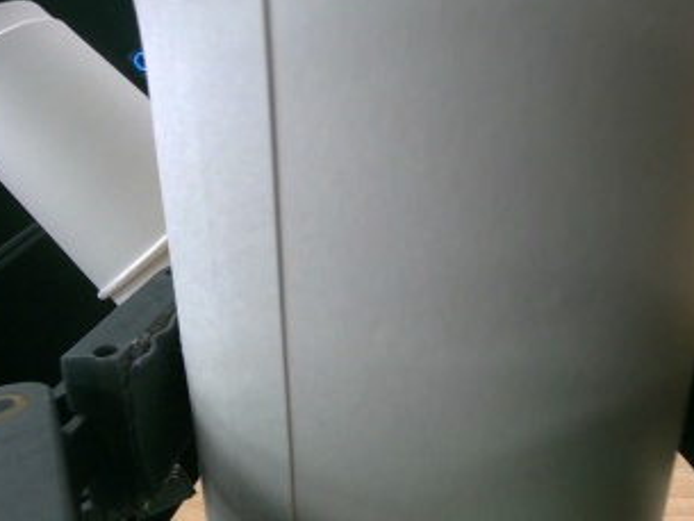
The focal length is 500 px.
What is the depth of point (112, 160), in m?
0.209
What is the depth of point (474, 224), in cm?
4.9
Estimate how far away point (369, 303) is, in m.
0.052
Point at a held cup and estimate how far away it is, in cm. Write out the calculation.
Pixel: (42, 146)
Edge pixels: (8, 190), (129, 82)
Size in pixels = √((129 − 8)² + (190 − 82)²) = 162 px
Physical size ≈ 7.1 cm
Depth = focal length × physical size / size in pixels = 500 × 7.1 / 162 = 21.9 cm
